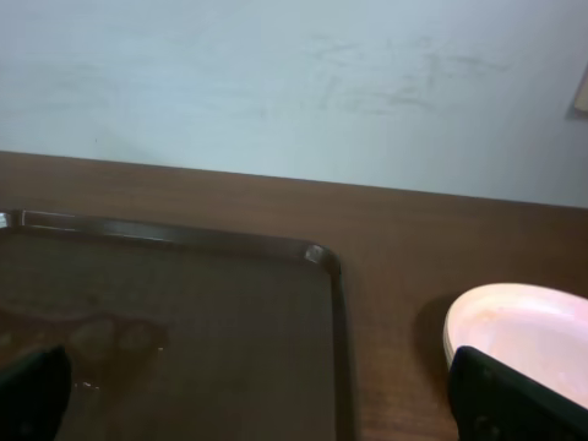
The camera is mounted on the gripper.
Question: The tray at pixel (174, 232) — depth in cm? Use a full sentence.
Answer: The tray at pixel (174, 232) sits 43.2 cm from the camera.

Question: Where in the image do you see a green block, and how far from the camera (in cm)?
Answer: There isn't a green block in this view.

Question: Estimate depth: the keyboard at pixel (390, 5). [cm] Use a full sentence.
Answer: I don't see any keyboard in this image.

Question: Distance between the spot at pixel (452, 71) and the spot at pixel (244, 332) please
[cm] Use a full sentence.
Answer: Measured point to point, the spot at pixel (452, 71) and the spot at pixel (244, 332) are 44.6 cm apart.

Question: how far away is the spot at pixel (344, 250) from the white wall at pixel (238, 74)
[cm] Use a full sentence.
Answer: The distance separating the white wall at pixel (238, 74) and the spot at pixel (344, 250) is roughly 29.7 cm.

